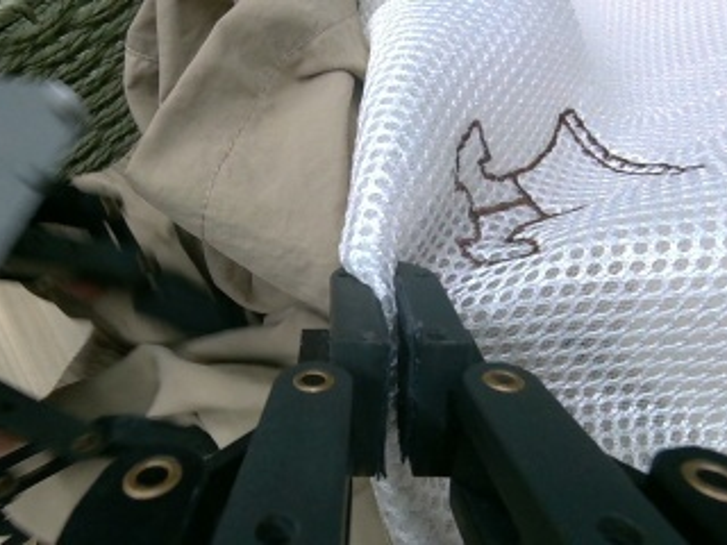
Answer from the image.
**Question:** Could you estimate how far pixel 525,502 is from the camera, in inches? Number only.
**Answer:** 2.1

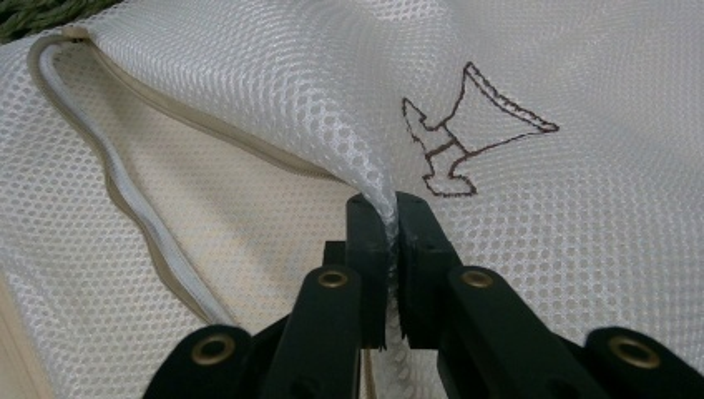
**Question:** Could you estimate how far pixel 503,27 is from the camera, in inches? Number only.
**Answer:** 9.0

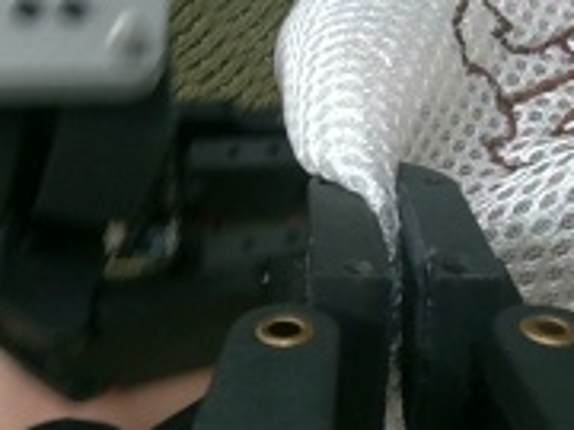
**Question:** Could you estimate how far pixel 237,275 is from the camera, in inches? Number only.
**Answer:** 5.8

